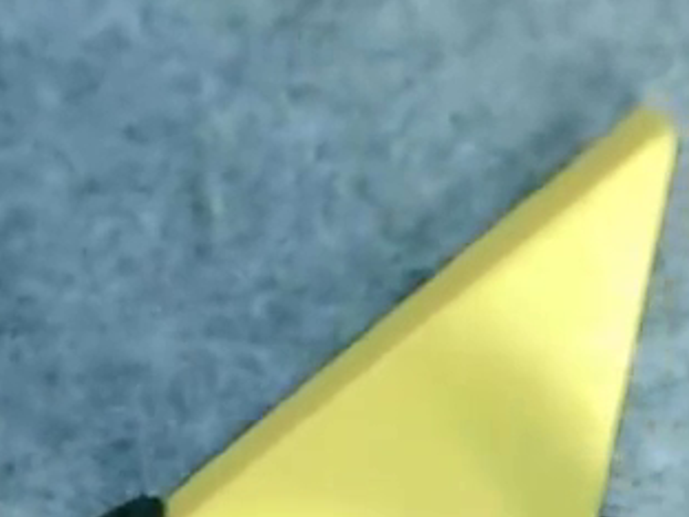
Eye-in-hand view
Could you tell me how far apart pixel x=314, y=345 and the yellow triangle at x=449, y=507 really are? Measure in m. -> 0.023
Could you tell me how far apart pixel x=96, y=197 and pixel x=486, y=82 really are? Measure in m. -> 0.041
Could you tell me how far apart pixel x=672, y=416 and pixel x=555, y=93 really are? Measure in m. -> 0.040
